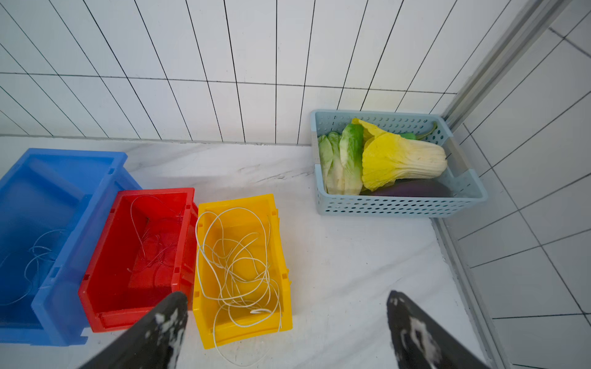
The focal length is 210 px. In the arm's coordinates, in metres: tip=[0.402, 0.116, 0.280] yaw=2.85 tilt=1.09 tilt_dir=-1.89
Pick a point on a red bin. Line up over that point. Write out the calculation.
Red bin: at (142, 263)
Going straight down, the gripper lands at: (279, 331)
Offset right in the picture ~ -0.233 m
Offset up in the picture ~ 0.088 m
Picture right, in the arm's axes = (cos(yaw), sin(yaw)) = (cos(2.85), sin(2.85)) = (-0.958, 0.287)
Picture up, in the arm's axes = (-sin(yaw), cos(yaw)) = (-0.287, -0.958)
Move = offset right * picture right + offset up * picture up = -0.233 * (-0.958, 0.287) + 0.088 * (-0.287, -0.958) = (0.198, -0.151) m
Target = tip + move = (0.402, 0.116) + (0.198, -0.151) = (0.600, -0.035) m
Length of the move = sqrt(0.198**2 + (-0.151)**2) = 0.249 m
Already lined up (within 0.02 m)? 0.249 >= 0.02, so no
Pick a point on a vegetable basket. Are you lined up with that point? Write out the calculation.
Vegetable basket: at (468, 192)
Going straight down, the gripper lands at: (279, 331)
Offset right in the picture ~ 0.340 m
Offset up in the picture ~ 0.199 m
Picture right, in the arm's axes = (cos(yaw), sin(yaw)) = (cos(2.85), sin(2.85)) = (-0.958, 0.287)
Picture up, in the arm's axes = (-sin(yaw), cos(yaw)) = (-0.287, -0.958)
Move = offset right * picture right + offset up * picture up = 0.340 * (-0.958, 0.287) + 0.199 * (-0.287, -0.958) = (-0.383, -0.093) m
Target = tip + move = (0.402, 0.116) + (-0.383, -0.093) = (0.019, 0.023) m
Length of the move = sqrt((-0.383)**2 + (-0.093)**2) = 0.394 m
Lined up (within 0.02 m)? 0.394 >= 0.02, so no
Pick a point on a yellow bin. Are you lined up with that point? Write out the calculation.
Yellow bin: at (241, 223)
Going straight down, the gripper lands at: (279, 331)
Offset right in the picture ~ -0.076 m
Offset up in the picture ~ 0.157 m
Picture right, in the arm's axes = (cos(yaw), sin(yaw)) = (cos(2.85), sin(2.85)) = (-0.958, 0.287)
Picture up, in the arm's axes = (-sin(yaw), cos(yaw)) = (-0.287, -0.958)
Move = offset right * picture right + offset up * picture up = -0.076 * (-0.958, 0.287) + 0.157 * (-0.287, -0.958) = (0.028, -0.172) m
Target = tip + move = (0.402, 0.116) + (0.028, -0.172) = (0.430, -0.056) m
Length of the move = sqrt(0.028**2 + (-0.172)**2) = 0.174 m
Lined up (within 0.02 m)? 0.174 >= 0.02, so no
